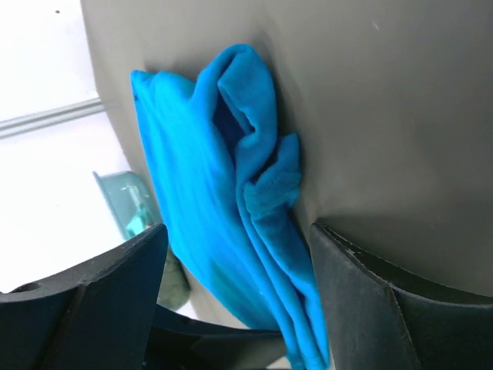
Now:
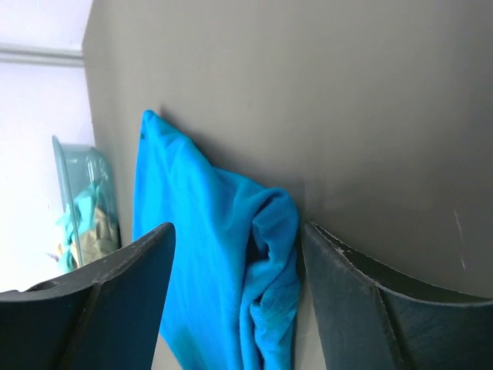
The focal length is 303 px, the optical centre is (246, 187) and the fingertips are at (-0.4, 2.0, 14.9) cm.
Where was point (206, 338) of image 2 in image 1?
[227, 261]
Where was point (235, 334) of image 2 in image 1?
[239, 223]
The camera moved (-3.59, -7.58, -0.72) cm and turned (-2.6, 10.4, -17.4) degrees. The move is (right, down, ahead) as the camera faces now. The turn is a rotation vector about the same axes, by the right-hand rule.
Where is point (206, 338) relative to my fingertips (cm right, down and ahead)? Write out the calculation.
In image 1: (227, 261)
Lens distortion: small
With the camera's turn undone = (227, 261) rotated by (2.6, -10.4, 17.4) degrees = (152, 231)
Parallax in y = 231 - 338 = -107 px
Pixels from centre = 231 - 187 = 44 px
Depth = (focal length × move down - pixels from centre × move ahead) / parallax = (303 × (-7.58) - 44 × (-0.72)) / (-107) = (-2296.74 - (-31.68)) / (-107) = -2265.06 / (-107) = 21.2 cm
Right of the camera = (x - centre x) × depth / focal length = (206 - 246) × 21.2 / 303 = -2.8 cm
Down from the camera = (y - centre y) × depth / focal length = (338 - 187) × 21.2 / 303 = 10.6 cm
Offset = (right, down, depth) - fingertips = (-2.8, 10.6, 21.2) - (-0.4, 2.0, 14.9) = (-2.4, 8.6, 6.3) cm
Is that point where the fingertips would close? no
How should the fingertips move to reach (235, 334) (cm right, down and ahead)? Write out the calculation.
In image 1: (239, 223)
Lens distortion: small
With the camera's turn undone = (239, 223) rotated by (2.6, -10.4, 17.4) degrees = (175, 198)
Parallax in y = 198 - 334 = -136 px
Pixels from centre = 198 - 187 = 11 px
Depth = (focal length × move down - pixels from centre × move ahead) / parallax = (303 × (-7.58) - 11 × (-0.72)) / (-136) = (-2296.74 - (-7.92)) / (-136) = -2288.82 / (-136) = 16.8 cm
Right of the camera = (x - centre x) × depth / focal length = (235 - 246) × 16.8 / 303 = -0.6 cm
Down from the camera = (y - centre y) × depth / focal length = (334 - 187) × 16.8 / 303 = 8.2 cm
Offset = (right, down, depth) - fingertips = (-0.6, 8.2, 16.8) - (-0.4, 2.0, 14.9) = (-0.2, 6.2, 1.9) cm
Is that point where the fingertips would close? no
